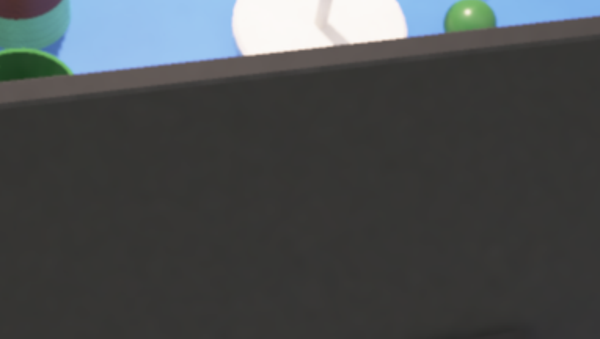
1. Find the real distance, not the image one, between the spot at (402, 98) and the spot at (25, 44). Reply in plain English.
Around 617 mm.
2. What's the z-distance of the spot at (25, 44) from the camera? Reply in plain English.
Approximately 860 mm.
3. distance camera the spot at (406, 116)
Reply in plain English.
It's 308 mm away.
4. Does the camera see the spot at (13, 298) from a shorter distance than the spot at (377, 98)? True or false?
false
